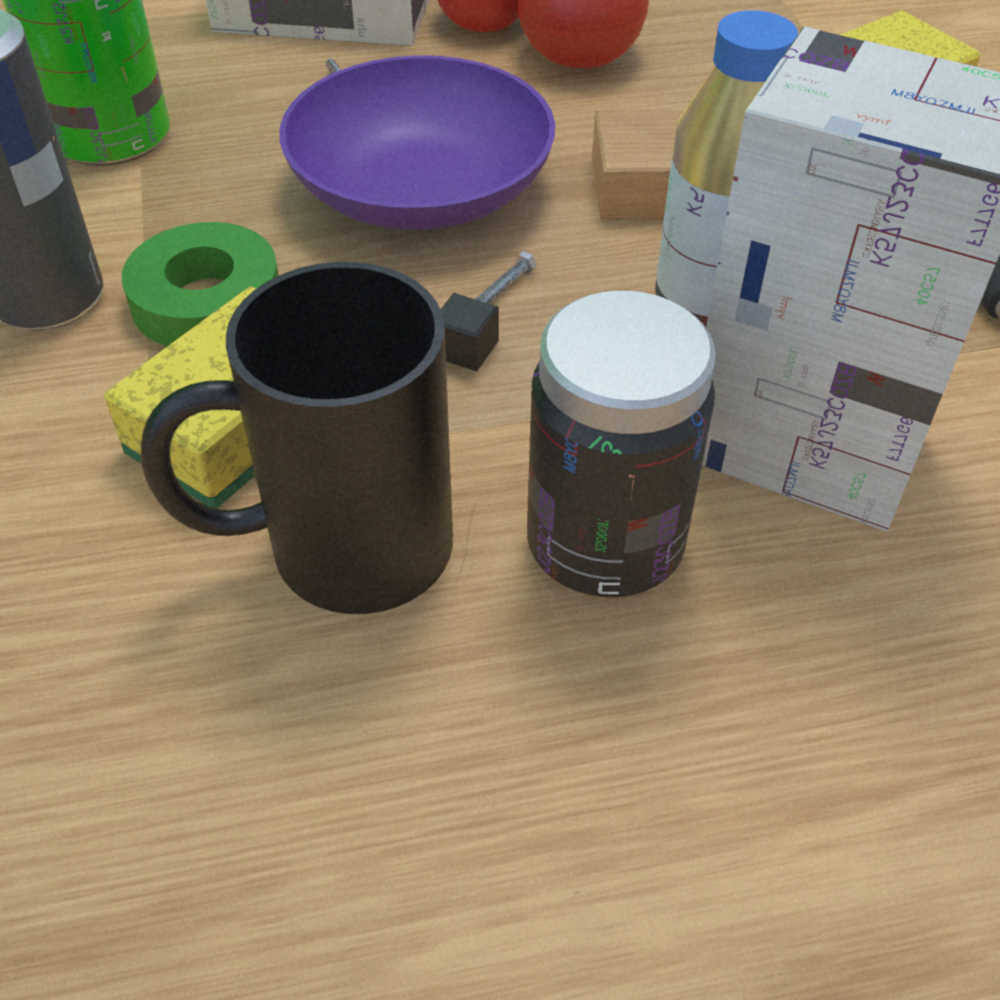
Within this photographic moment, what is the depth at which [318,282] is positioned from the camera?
1.325 ft

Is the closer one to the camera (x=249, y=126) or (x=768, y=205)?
(x=768, y=205)

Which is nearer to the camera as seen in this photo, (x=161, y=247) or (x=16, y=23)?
(x=16, y=23)

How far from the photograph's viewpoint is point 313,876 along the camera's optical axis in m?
0.37

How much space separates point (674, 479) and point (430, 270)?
0.23m

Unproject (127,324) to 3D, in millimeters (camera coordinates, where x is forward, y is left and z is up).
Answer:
(546, 174, 82)

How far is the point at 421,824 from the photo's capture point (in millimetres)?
385

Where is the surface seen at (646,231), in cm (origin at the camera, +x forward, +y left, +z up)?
(59.4, -7.4, 13.6)

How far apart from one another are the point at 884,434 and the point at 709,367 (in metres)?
0.09

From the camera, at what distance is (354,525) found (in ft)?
1.31

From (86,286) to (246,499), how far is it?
0.14 m

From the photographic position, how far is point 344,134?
24.76 inches

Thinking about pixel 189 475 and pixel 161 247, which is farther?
pixel 161 247

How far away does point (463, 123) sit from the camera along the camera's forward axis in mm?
640

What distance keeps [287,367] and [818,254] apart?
0.619 ft

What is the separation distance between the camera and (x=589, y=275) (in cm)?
57.1

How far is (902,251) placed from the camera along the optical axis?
0.38m
